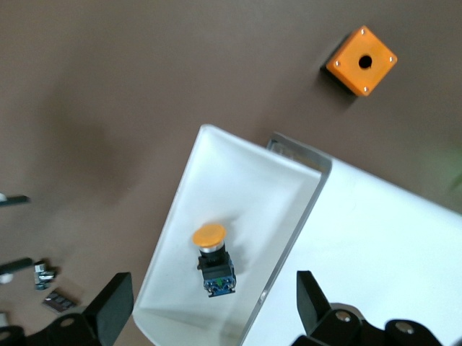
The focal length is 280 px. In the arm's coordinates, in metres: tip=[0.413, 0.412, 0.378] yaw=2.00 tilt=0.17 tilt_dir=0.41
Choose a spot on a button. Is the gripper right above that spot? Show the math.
Button: at (214, 258)
Where the gripper would land: (222, 185)
Error right in the picture ≈ -0.010 m
Error up in the picture ≈ -0.077 m
Picture right, in the arm's axes = (cos(yaw), sin(yaw)) = (cos(2.00), sin(2.00)) = (-0.416, 0.909)
Picture up, in the arm's axes = (-sin(yaw), cos(yaw)) = (-0.909, -0.416)
Move = error right * picture right + error up * picture up = -0.010 * (-0.416, 0.909) + (-0.077) * (-0.909, -0.416) = (0.074, 0.023) m
Goal = tip + move = (0.413, 0.412) + (0.074, 0.023) = (0.487, 0.435) m
Length of the move = sqrt(0.074^2 + 0.023^2) = 0.077 m
Lined up (within 0.02 m)? 0.077 >= 0.02, so no
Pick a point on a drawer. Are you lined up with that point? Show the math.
Drawer: at (175, 216)
Where the gripper would land: (222, 185)
Error right in the picture ≈ -0.056 m
Error up in the picture ≈ -0.038 m
Picture right, in the arm's axes = (cos(yaw), sin(yaw)) = (cos(2.00), sin(2.00)) = (-0.416, 0.909)
Picture up, in the arm's axes = (-sin(yaw), cos(yaw)) = (-0.909, -0.416)
Move = error right * picture right + error up * picture up = -0.056 * (-0.416, 0.909) + (-0.038) * (-0.909, -0.416) = (0.058, -0.035) m
Goal = tip + move = (0.413, 0.412) + (0.058, -0.035) = (0.471, 0.377) m
Length of the move = sqrt(0.058^2 + (-0.035)^2) = 0.068 m
Lined up (within 0.02 m)? 0.068 >= 0.02, so no
